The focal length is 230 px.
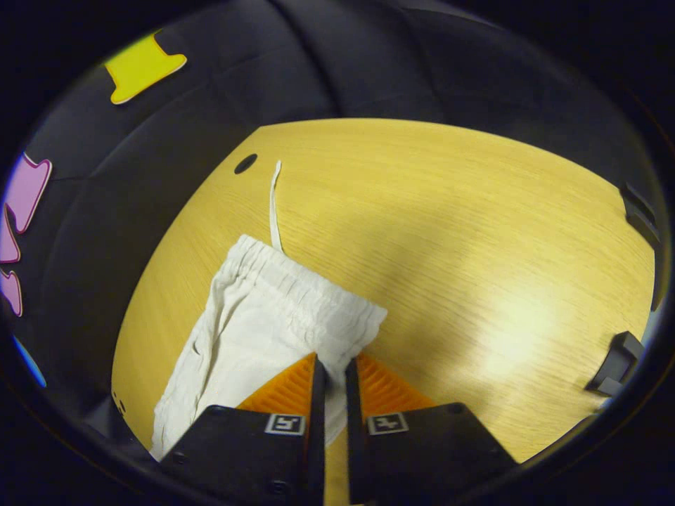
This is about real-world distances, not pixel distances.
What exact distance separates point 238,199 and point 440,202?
10.38 inches

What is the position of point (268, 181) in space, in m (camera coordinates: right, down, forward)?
(-0.094, -0.112, 0.286)

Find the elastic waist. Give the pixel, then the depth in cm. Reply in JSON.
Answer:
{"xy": [301, 294], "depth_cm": 15.8}

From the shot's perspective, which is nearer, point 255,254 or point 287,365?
point 287,365

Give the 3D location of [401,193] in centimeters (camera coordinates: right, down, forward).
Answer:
(5.6, -5.8, 18.4)

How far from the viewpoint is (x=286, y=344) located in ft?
0.478

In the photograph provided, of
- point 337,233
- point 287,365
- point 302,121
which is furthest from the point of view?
point 302,121

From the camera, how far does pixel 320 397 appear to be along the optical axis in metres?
0.084

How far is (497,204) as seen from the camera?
0.142 meters

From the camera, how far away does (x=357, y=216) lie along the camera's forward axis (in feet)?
0.619

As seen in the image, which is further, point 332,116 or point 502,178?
point 332,116

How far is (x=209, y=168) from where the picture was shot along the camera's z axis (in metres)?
0.437

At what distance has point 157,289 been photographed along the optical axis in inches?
11.02

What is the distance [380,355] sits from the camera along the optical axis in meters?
0.124

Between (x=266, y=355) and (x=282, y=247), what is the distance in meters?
0.110

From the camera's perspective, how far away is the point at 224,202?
31.1cm

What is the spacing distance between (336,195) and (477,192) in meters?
0.131

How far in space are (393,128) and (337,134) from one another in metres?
0.084
